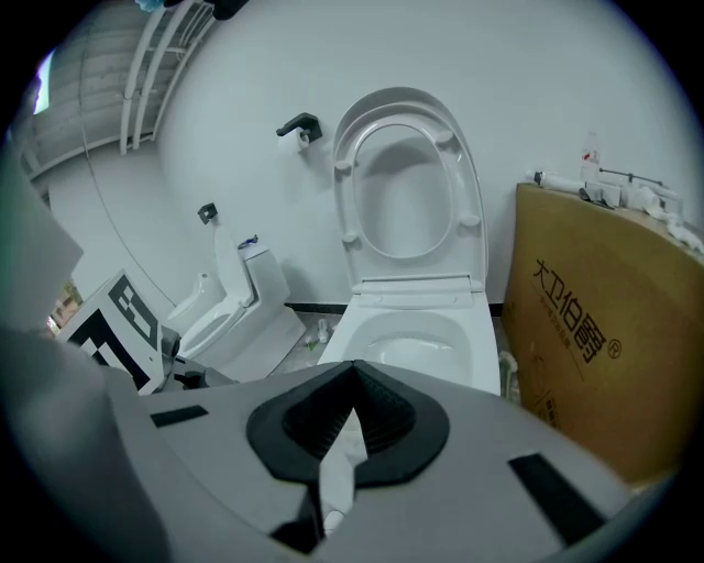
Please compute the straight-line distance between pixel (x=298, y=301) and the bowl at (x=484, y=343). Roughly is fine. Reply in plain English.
I get 1250 mm.
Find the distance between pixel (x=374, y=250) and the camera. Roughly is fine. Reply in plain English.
The depth is 452 mm.
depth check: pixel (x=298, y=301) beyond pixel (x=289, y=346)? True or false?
true
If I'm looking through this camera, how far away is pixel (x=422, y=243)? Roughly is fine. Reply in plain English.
It's roughly 425 mm from the lens.
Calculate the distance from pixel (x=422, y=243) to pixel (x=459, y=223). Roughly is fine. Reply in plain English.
110 mm or so.
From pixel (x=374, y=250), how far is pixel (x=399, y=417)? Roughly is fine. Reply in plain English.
About 418 mm, straight-line.
